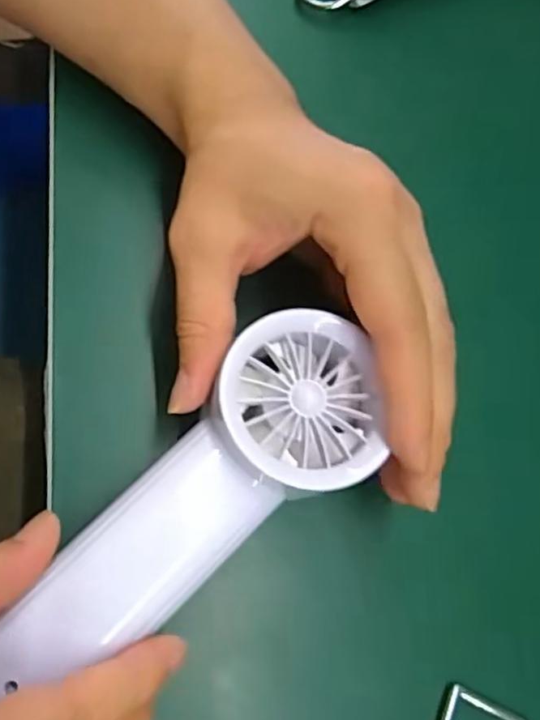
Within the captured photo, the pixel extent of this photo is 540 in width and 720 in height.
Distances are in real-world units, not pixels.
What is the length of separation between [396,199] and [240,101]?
7.4 cm

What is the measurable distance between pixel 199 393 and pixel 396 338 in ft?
0.229

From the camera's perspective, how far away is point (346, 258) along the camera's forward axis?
21.9 centimetres

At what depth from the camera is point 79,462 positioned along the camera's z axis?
27.3cm

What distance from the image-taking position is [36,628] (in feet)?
0.656

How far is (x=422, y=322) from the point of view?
22.3 cm

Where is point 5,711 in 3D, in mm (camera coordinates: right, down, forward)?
(-71, 94, 164)

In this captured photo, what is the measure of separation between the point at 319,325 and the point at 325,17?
21.7cm

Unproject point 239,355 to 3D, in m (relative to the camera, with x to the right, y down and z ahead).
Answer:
(-0.012, -0.002, 0.227)

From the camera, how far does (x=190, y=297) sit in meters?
0.233

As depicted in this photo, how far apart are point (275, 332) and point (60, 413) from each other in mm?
106

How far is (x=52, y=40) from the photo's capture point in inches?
11.75

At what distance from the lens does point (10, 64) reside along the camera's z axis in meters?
0.510

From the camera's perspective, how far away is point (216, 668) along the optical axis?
0.811 ft

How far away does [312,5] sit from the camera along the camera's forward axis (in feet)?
1.141

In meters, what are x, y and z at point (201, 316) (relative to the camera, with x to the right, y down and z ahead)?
(-0.026, -0.017, 0.231)
